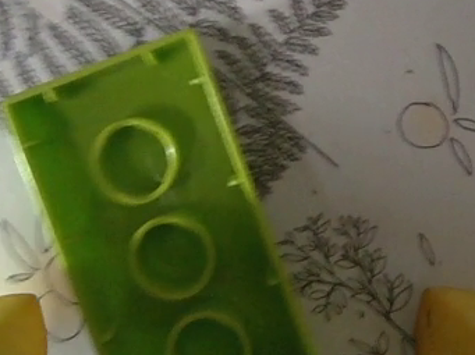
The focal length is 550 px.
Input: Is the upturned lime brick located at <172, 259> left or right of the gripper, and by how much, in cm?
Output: 1.0 cm to the left
